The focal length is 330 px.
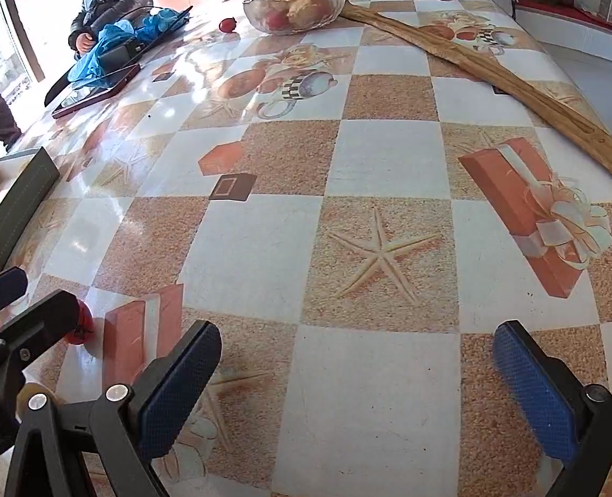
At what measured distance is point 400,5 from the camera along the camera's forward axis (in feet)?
1.107

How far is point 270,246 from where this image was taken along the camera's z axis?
0.490ft

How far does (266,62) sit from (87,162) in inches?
7.44

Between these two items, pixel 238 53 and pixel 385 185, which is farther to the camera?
pixel 238 53

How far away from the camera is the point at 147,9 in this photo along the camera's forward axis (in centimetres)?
111.0

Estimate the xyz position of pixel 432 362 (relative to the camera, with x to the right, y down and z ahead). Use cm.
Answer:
(4.4, 4.1, 10.6)

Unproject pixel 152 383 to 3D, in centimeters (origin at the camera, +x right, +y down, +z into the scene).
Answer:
(-4.3, 3.7, 7.8)

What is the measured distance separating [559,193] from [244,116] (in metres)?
0.207

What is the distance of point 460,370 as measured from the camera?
102 millimetres

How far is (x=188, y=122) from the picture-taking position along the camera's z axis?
0.232m

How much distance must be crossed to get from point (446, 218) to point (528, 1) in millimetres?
1949

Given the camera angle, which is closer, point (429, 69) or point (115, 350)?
point (115, 350)

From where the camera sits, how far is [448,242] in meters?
0.131

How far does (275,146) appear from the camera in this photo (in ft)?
0.622

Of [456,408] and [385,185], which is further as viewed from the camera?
[385,185]

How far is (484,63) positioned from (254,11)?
0.256m

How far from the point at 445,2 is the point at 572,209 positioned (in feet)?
1.240

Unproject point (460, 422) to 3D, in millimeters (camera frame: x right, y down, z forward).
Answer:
(50, 60, 91)

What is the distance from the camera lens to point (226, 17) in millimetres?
436

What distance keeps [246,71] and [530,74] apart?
24.8 centimetres

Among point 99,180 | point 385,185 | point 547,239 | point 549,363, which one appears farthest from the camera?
point 99,180

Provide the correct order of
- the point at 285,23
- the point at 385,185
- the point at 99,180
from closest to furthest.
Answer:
1. the point at 385,185
2. the point at 99,180
3. the point at 285,23

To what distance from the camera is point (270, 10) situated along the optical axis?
28.8cm
